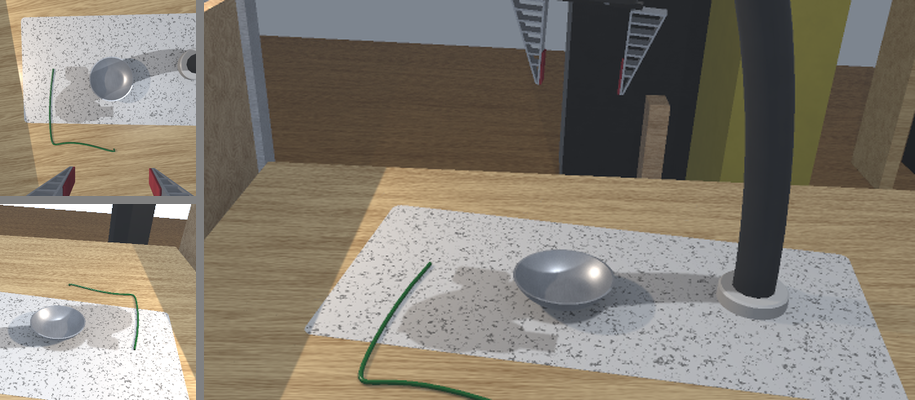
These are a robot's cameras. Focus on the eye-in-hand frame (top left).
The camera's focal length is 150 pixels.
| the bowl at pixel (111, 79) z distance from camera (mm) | 442 |
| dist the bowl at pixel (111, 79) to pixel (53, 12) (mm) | 269 |
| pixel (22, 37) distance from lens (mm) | 475 |
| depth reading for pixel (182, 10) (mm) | 407 |
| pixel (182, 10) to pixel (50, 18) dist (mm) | 393 |
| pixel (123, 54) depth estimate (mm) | 436 |
